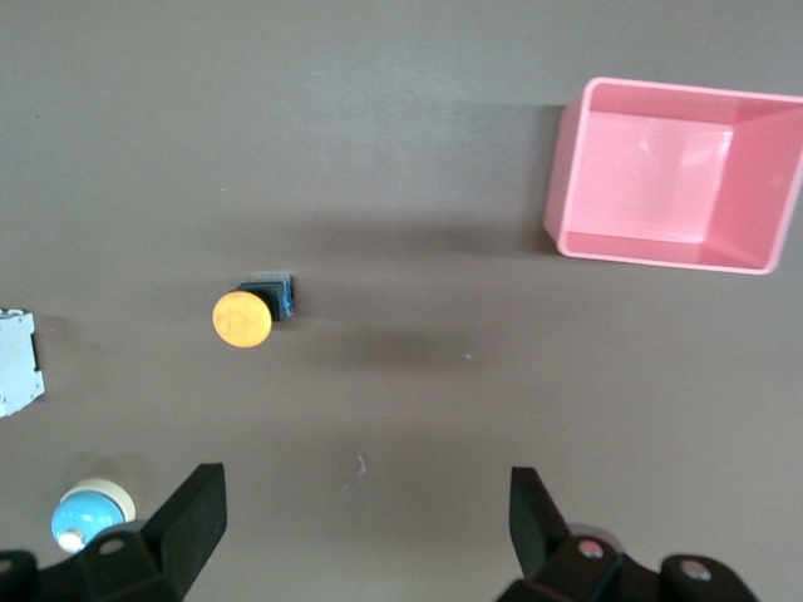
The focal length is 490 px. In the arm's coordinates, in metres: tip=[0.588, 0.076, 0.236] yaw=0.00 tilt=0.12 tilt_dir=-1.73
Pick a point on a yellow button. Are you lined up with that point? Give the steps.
Yellow button: pixel (241, 314)
Spot straight below the gripper: (393, 307)
Gap right in the picture: about -0.097 m
Gap up in the picture: about 0.015 m
Picture right, in the arm's axes = (cos(yaw), sin(yaw)) = (cos(0.00), sin(0.00)) = (1.000, 0.000)
Picture up, in the arm's axes = (-sin(yaw), cos(yaw)) = (0.000, 1.000)
Move = gap right * picture right + gap up * picture up = -0.097 * (1.000, 0.000) + 0.015 * (0.000, 1.000) = (-0.097, 0.015) m
Target = tip + move = (0.588, 0.076) + (-0.097, 0.015) = (0.491, 0.091) m
Distance to move = sqrt((-0.097)^2 + 0.015^2) = 0.098 m
Lined up (within 0.02 m)? 0.098 >= 0.02, so no
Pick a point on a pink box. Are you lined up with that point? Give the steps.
Pink box: pixel (679, 176)
Spot straight below the gripper: (393, 307)
Gap right in the picture: about 0.220 m
Gap up in the picture: about 0.102 m
Picture right, in the arm's axes = (cos(yaw), sin(yaw)) = (cos(0.00), sin(0.00)) = (1.000, 0.000)
Picture up, in the arm's axes = (-sin(yaw), cos(yaw)) = (0.000, 1.000)
Move = gap right * picture right + gap up * picture up = 0.220 * (1.000, 0.000) + 0.102 * (0.000, 1.000) = (0.220, 0.102) m
Target = tip + move = (0.588, 0.076) + (0.220, 0.102) = (0.808, 0.178) m
Distance to move = sqrt(0.220^2 + 0.102^2) = 0.242 m
Lined up (within 0.02 m)? 0.242 >= 0.02, so no
